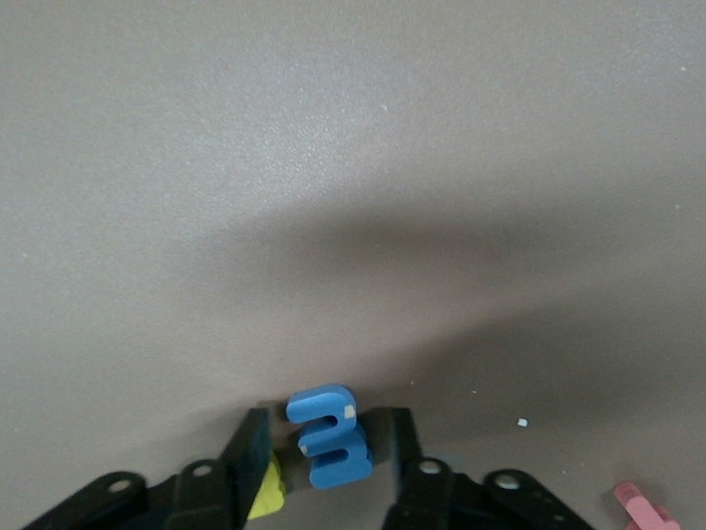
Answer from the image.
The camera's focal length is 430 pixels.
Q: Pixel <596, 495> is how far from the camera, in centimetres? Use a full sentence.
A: The range from the camera to pixel <596, 495> is 16.7 cm.
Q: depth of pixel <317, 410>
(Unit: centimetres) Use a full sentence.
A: Seen from the camera, pixel <317, 410> lies at a depth of 15.6 cm.
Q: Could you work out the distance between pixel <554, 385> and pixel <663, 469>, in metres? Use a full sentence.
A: Between pixel <554, 385> and pixel <663, 469>, the distance is 0.057 m.
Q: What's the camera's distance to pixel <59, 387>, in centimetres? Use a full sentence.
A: The distance between the lens and pixel <59, 387> is 16.0 cm.
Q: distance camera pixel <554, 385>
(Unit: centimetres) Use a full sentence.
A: In camera coordinates, pixel <554, 385> has a depth of 16.0 cm.
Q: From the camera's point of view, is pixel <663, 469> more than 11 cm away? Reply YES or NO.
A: YES
